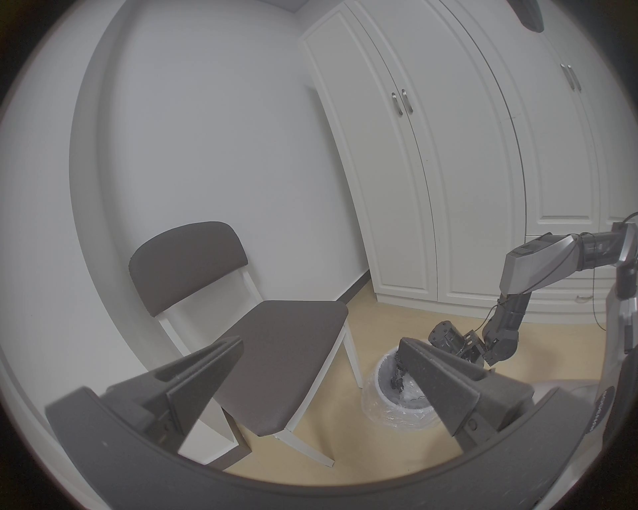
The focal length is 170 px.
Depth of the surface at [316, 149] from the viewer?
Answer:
About 39.7 inches from the camera.
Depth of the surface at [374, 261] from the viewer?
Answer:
About 39.3 inches from the camera.
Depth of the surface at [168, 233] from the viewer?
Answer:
About 16.2 inches from the camera.
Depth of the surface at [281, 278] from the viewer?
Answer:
About 34.1 inches from the camera.
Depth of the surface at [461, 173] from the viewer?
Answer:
About 19.9 inches from the camera.
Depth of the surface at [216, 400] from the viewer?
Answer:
About 10.3 inches from the camera.
